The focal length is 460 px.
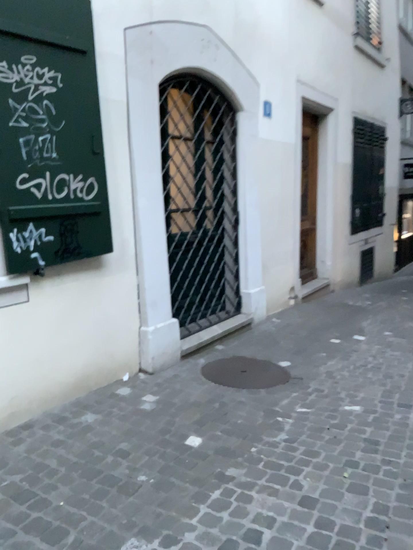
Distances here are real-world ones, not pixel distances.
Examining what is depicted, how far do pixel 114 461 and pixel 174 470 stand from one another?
1.06 feet

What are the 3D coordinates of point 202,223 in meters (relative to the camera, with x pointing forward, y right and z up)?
(4.62, -0.03, 0.46)

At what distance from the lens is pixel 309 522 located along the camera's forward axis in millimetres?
1923

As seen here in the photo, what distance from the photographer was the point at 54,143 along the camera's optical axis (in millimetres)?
2771

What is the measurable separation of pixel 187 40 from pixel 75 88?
1411 millimetres

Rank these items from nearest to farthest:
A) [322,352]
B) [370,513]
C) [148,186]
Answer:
[370,513] < [148,186] < [322,352]

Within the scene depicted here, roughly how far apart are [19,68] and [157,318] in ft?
6.54

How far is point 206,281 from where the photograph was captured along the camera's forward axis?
4613 mm

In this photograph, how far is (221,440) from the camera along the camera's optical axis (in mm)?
2609

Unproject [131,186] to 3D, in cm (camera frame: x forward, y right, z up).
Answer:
(345, -56, 61)

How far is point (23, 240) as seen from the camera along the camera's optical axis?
2648 mm

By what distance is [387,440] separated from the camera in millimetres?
2596

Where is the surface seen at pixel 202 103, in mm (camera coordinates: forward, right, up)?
(4402, -32, 1584)

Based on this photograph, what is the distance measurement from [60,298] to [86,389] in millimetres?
693

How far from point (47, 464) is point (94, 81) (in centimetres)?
231

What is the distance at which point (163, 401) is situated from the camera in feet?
10.2

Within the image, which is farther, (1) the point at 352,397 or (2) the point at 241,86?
(2) the point at 241,86

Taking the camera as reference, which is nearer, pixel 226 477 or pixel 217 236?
pixel 226 477

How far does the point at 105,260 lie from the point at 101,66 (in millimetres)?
1315

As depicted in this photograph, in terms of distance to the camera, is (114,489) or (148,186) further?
(148,186)

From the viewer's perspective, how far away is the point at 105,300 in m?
3.33

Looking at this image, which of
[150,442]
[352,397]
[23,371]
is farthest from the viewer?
[352,397]

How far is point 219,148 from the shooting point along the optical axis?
4.76 meters
